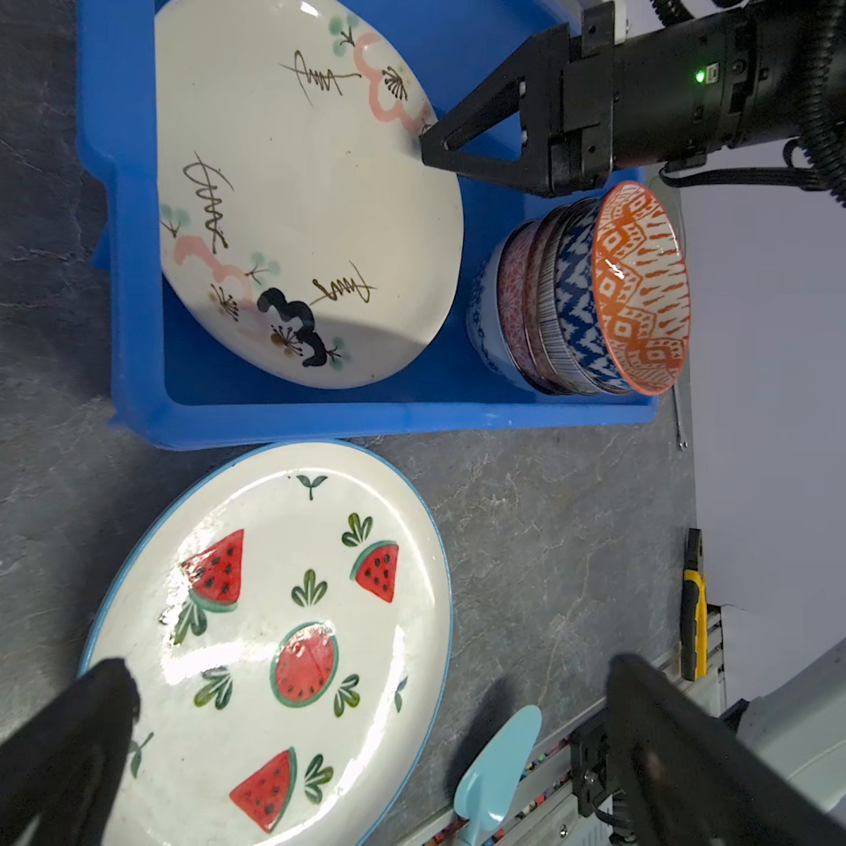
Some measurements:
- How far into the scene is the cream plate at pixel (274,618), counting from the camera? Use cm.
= 24.3
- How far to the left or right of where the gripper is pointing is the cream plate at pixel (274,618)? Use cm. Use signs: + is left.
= +4.2
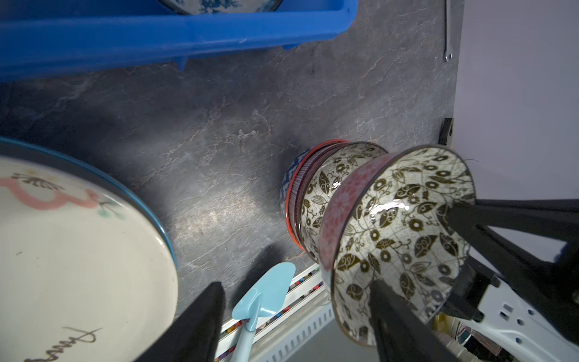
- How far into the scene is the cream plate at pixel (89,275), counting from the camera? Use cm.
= 14.5
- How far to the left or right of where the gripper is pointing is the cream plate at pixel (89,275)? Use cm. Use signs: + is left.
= +14.4
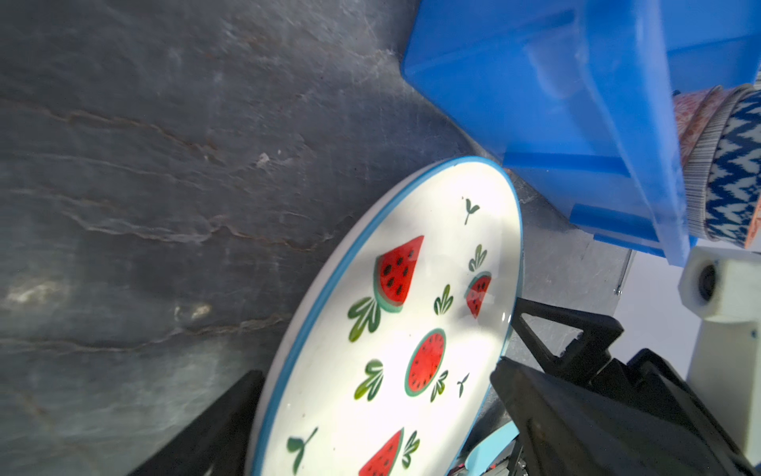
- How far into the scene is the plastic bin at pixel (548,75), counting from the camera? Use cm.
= 9.2
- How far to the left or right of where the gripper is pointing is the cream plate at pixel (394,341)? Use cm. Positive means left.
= -0.7
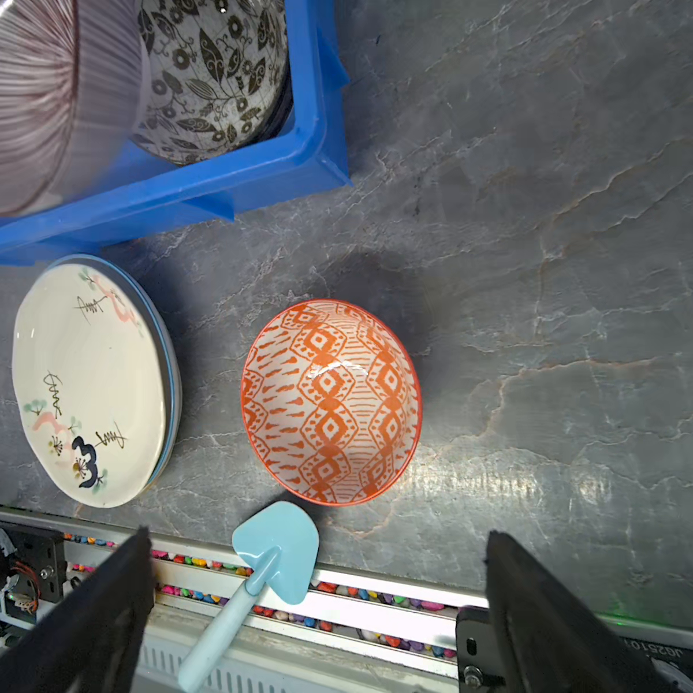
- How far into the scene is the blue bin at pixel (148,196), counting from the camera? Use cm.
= 22.8
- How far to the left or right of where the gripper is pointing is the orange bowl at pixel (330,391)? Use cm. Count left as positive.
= -1.1
